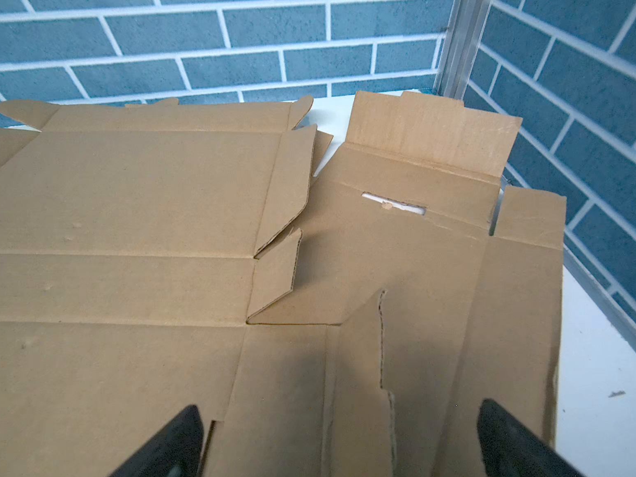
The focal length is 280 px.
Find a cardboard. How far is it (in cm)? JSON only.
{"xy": [423, 152], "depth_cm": 27.8}
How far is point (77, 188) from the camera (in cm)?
25.6
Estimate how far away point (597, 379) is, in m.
0.160
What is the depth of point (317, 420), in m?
0.145
